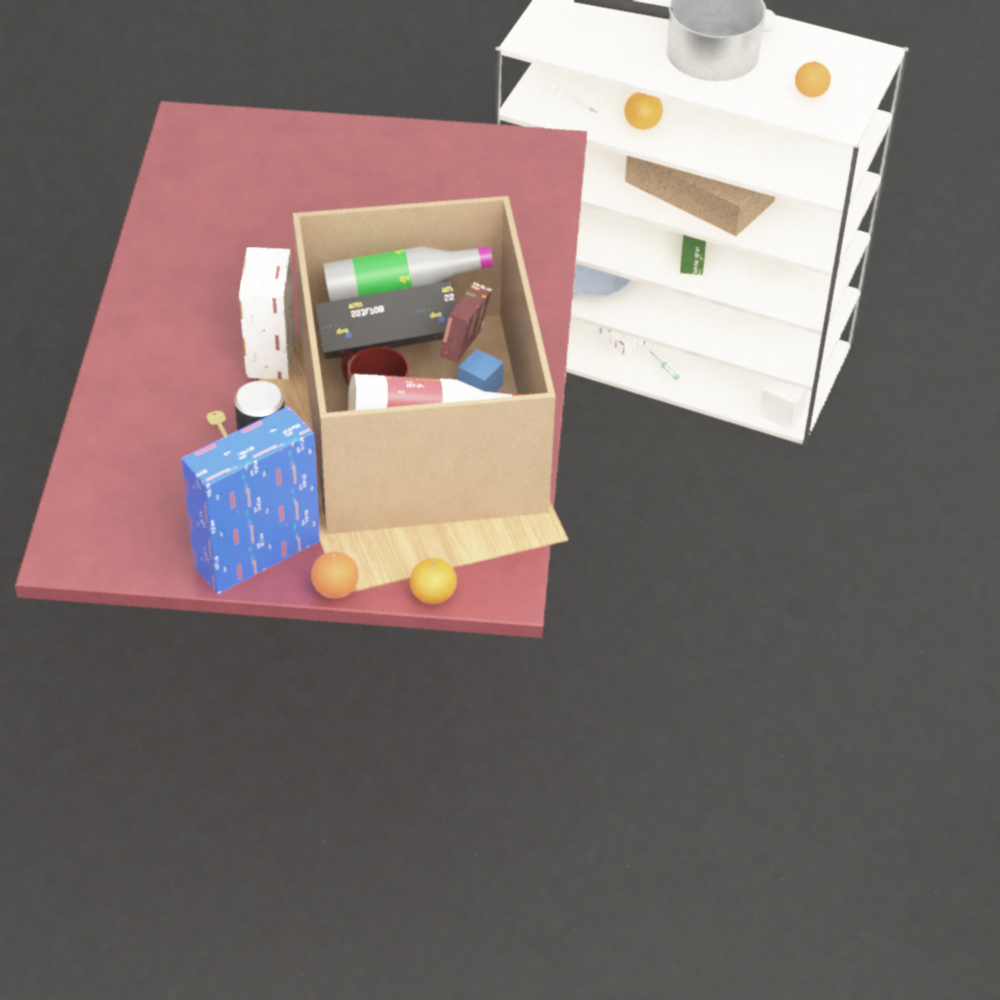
| farther from camera (the cube at (482,372) vs the spot at pixel (721,389)) | The spot at pixel (721,389). |
| the key at (217,420) distance from lens | 3.2m. |
| the spot at pixel (372,341) observed depth | 3.1m. |
| viewer distance to the spot at pixel (736,770) | 3.9m. |
| the cube at (482,372) / the key at (217,420) distance | 0.4m. |
| the spot at pixel (693,374) depth | 4.5m. |
| depth separation the box at (465,322) to the spot at pixel (848,38) | 1.1m. |
